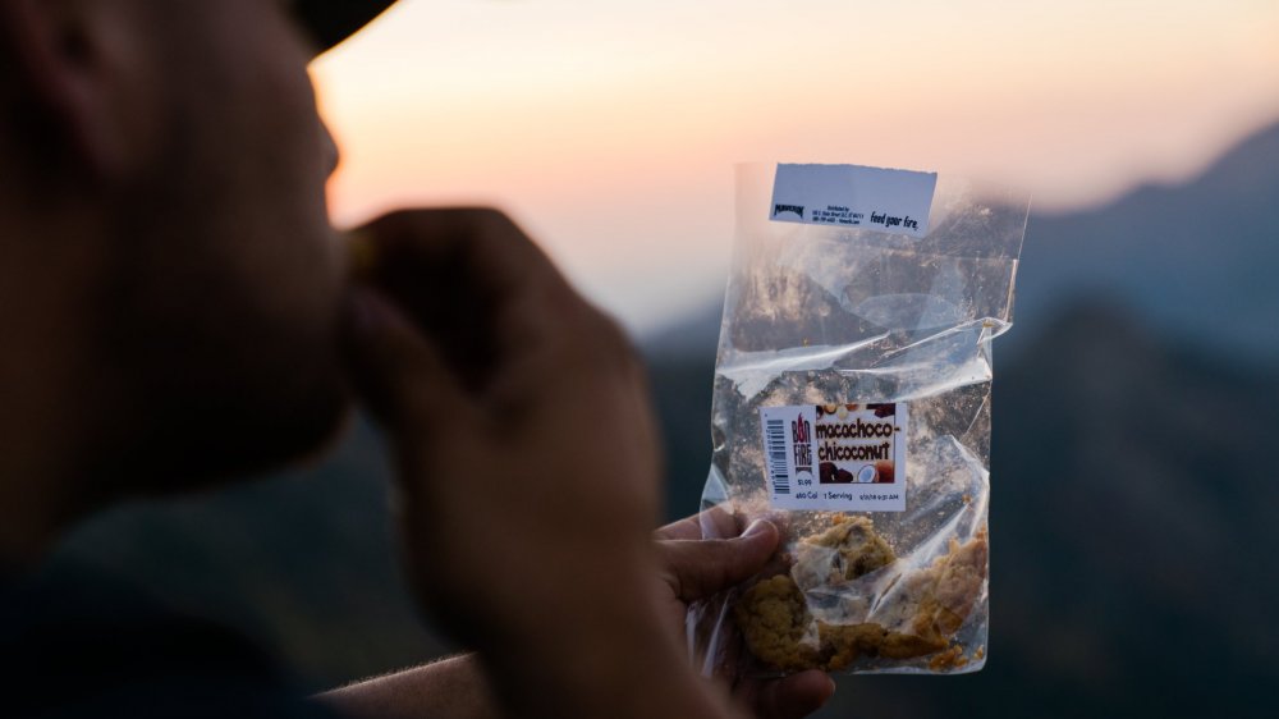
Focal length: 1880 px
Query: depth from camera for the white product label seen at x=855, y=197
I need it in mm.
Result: The white product label seen at x=855, y=197 sits about 681 millimeters away.
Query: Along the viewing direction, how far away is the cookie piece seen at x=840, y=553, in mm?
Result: About 678 millimeters from the camera.
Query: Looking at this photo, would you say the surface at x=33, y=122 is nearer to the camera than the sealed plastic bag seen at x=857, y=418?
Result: Yes
